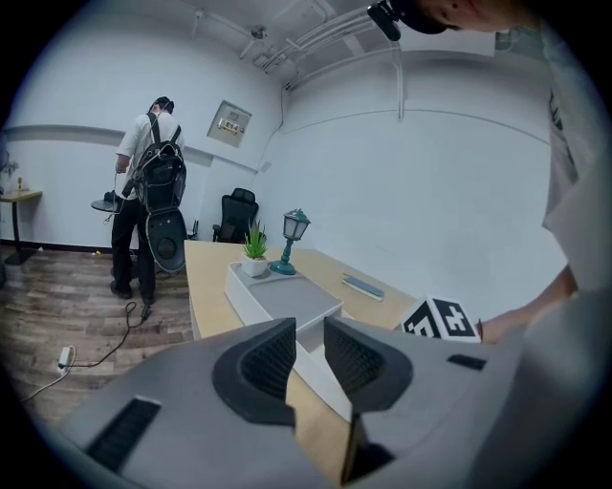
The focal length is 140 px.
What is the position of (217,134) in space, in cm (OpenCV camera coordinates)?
(-114.9, -143.1, 142.5)

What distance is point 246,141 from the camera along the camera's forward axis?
1.706 m

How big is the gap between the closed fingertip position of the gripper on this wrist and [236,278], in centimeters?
25.6

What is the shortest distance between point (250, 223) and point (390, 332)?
2.103m

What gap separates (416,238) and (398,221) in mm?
166

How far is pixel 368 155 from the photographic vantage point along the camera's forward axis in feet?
3.322

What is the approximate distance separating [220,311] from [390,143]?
1.407m

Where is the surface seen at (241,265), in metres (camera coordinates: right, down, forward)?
(-0.171, 0.058, 0.360)

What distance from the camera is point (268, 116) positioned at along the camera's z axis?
173.4 centimetres

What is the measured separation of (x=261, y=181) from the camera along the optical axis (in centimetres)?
200.9

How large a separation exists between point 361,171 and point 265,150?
160.5 cm

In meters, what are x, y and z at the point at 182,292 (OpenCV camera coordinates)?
(-1.225, 0.483, 1.126)

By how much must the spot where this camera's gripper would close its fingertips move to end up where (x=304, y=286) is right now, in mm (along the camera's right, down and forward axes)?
(-12, 59, 264)

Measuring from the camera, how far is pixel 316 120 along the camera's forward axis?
1415 mm

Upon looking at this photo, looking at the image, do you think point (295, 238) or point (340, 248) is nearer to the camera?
point (295, 238)

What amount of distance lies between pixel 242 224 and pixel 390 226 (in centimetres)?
177.4

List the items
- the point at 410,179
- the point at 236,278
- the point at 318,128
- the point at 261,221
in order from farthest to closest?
the point at 261,221, the point at 318,128, the point at 410,179, the point at 236,278

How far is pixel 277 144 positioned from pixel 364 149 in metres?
1.427

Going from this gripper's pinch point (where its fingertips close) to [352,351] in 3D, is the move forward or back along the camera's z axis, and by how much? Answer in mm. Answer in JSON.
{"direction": "back", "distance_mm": 39}

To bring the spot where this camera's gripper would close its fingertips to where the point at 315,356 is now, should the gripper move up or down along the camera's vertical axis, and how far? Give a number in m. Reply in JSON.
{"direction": "down", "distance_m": 0.165}

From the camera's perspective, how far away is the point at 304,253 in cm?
105.9

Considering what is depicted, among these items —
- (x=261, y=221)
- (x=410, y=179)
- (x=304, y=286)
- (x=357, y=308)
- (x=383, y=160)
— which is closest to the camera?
(x=304, y=286)

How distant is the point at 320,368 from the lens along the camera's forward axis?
16.8 centimetres

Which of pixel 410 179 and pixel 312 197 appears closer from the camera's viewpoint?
pixel 410 179

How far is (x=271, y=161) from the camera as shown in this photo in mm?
1940

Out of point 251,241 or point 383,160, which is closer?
point 251,241

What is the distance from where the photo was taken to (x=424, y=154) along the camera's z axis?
0.737m
